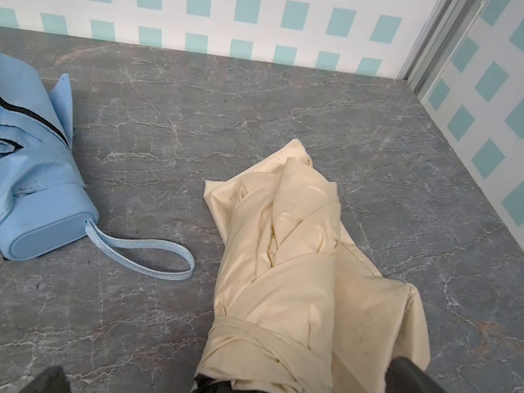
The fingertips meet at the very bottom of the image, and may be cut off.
Measured against the claw, the beige umbrella seen at (291, 281) lies right.
